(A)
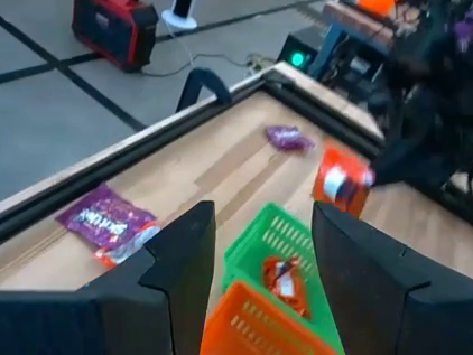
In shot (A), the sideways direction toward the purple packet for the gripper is left.
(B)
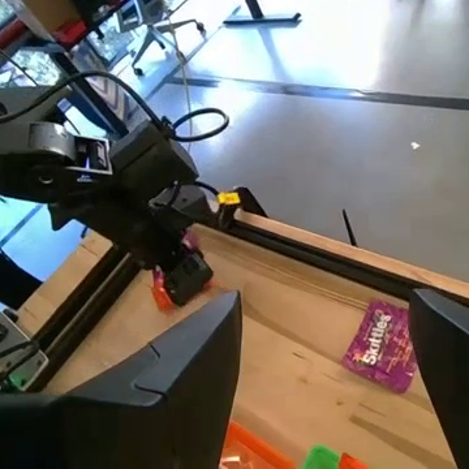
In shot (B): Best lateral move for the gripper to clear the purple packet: left.
